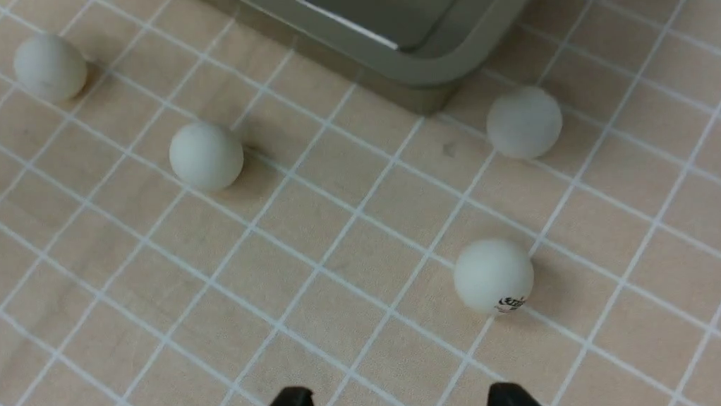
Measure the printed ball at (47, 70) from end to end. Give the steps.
Physical size ≈ 3.8 cm
Endpoints: (27, 91), (72, 46)
Apparent size = √((72 - 27)² + (91 - 46)²) = 64 px
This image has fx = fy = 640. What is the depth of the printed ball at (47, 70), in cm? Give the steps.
Distance from the camera = focal length · physical size / apparent size = 640 · 3.8 / 64 = 38.0 cm
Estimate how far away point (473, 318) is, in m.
0.34
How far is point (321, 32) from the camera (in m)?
0.30
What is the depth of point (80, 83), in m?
0.40
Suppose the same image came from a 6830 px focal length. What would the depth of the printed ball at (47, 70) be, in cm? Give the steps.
Distance from the camera = focal length · physical size / apparent size = 6830 · 3.8 / 64 = 405.5 cm
